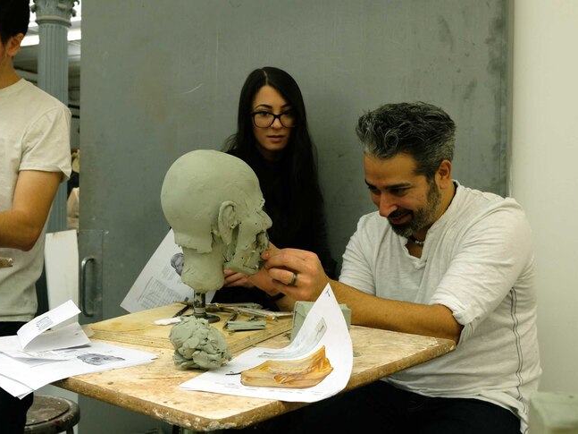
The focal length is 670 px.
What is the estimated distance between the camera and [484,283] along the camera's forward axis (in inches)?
73.8

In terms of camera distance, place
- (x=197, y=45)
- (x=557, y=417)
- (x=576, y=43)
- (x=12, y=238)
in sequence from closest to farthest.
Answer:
(x=557, y=417)
(x=12, y=238)
(x=576, y=43)
(x=197, y=45)

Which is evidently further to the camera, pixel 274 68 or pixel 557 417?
pixel 274 68

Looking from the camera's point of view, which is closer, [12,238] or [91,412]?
[12,238]

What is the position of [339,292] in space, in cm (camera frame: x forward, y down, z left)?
(191, 21, -14)

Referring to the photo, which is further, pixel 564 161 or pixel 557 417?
pixel 564 161

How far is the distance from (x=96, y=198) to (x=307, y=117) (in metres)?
1.19

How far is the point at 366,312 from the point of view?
1.89 metres

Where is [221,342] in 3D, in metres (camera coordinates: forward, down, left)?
(1.52, 0.28, 0.15)

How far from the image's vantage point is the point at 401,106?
2.13 metres

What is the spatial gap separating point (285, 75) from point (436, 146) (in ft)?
2.61

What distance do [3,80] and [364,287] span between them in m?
1.37

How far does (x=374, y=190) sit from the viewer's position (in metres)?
2.15

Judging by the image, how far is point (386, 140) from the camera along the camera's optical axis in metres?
2.05

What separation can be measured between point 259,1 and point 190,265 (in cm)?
146

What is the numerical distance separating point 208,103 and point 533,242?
1.53 m

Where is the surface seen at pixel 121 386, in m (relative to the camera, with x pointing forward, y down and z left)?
(1.37, 0.35, 0.34)

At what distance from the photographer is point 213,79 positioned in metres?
3.04

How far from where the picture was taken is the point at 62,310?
1.66 metres

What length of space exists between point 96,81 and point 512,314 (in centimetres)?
230

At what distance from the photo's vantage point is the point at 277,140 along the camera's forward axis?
261 centimetres

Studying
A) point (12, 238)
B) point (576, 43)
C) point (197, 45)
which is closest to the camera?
point (12, 238)

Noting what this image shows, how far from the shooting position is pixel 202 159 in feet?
6.12
